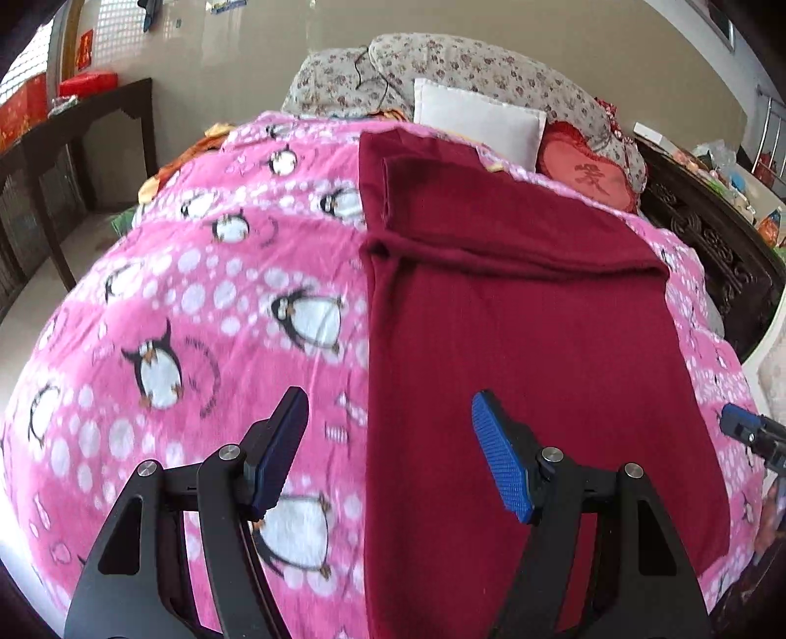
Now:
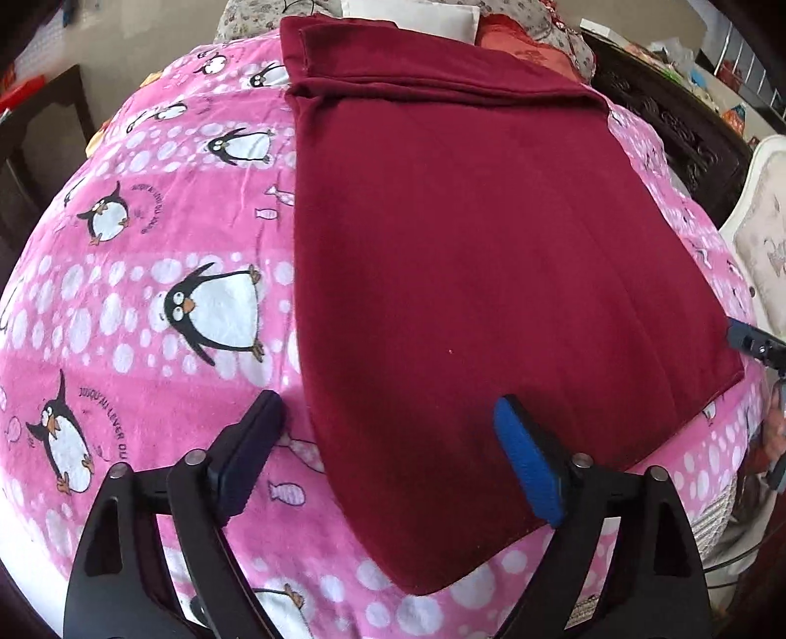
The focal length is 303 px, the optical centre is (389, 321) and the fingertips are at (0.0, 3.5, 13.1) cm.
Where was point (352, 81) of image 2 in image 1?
[429, 245]
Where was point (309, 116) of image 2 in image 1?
[383, 291]
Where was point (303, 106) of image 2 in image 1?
[378, 274]
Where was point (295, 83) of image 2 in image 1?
[372, 236]
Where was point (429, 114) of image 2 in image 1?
[501, 294]
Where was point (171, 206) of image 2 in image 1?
[231, 388]
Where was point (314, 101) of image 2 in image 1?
[389, 268]
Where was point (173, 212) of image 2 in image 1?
[234, 398]
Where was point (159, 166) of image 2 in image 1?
[216, 318]
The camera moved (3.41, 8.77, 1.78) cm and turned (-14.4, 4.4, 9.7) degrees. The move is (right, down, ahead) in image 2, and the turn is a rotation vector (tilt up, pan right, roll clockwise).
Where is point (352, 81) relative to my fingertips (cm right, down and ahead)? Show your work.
Match in image 1: (429, 245)
Lens distortion: too large to triangulate
Estimated depth ≈ 20.8 cm
Right of the camera ≈ -3.3 cm
Down from the camera ≈ -21.5 cm
Offset = (right, down, depth) - fingertips = (-3.3, -21.5, 20.8) - (0.0, 3.5, 13.1) = (-3.3, -25.0, 7.7) cm
Is that point where the fingertips would close? no
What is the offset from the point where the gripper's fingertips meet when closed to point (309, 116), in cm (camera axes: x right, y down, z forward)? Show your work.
Match in image 1: (383, 291)
Lens distortion: too large to triangulate
Estimated depth ≈ 18.8 cm
Right of the camera ≈ -6.1 cm
Down from the camera ≈ -15.7 cm
Offset = (right, down, depth) - fingertips = (-6.1, -15.7, 18.8) - (0.0, 3.5, 13.1) = (-6.1, -19.2, 5.7) cm
Is that point where the fingertips would close? no
